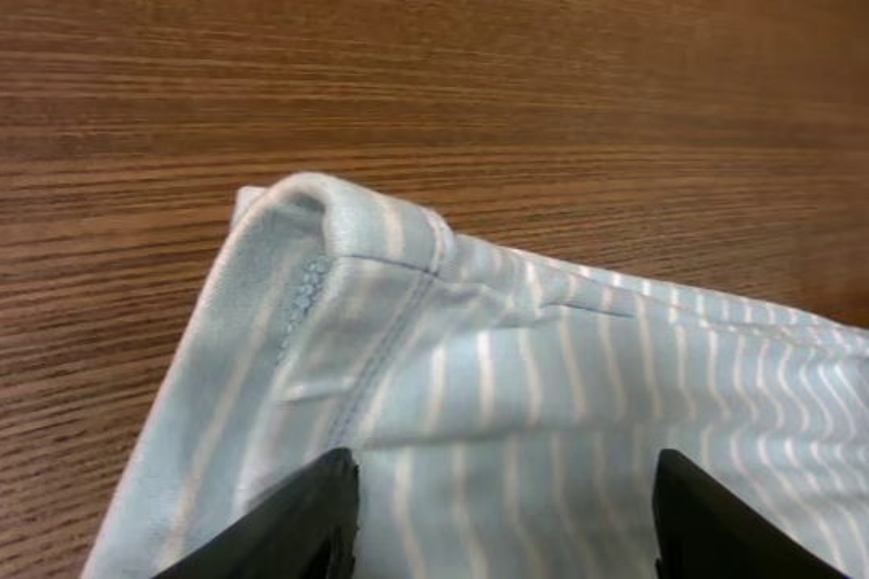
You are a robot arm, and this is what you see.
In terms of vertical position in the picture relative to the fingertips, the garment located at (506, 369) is further up.
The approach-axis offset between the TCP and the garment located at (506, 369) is 28 millimetres.
